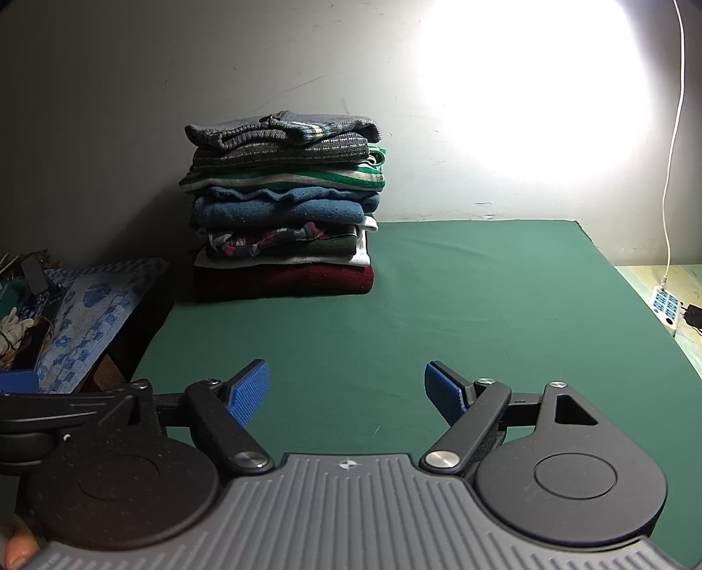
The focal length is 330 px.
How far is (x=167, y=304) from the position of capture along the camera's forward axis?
2.322 ft

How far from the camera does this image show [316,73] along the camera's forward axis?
1.584 ft

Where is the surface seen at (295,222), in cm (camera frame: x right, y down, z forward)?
(-7.1, -7.9, 40.5)

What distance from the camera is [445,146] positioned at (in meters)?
0.567

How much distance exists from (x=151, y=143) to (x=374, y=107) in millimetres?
443

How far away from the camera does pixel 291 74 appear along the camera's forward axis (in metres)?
0.481

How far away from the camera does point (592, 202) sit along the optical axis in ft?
2.050

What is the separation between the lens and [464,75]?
1.590ft

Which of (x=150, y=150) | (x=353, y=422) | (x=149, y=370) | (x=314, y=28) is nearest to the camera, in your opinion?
(x=353, y=422)

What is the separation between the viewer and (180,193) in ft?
1.929

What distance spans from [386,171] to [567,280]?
1.260 feet

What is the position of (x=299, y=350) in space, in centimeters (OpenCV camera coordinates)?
(-6.0, 7.5, 37.4)

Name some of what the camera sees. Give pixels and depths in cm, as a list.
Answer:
- green table [461,316]: 40.8 cm

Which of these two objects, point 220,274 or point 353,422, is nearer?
point 353,422

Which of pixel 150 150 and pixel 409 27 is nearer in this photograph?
pixel 409 27

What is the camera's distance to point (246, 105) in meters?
0.505

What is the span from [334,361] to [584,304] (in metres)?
0.381

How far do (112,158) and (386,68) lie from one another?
584 millimetres
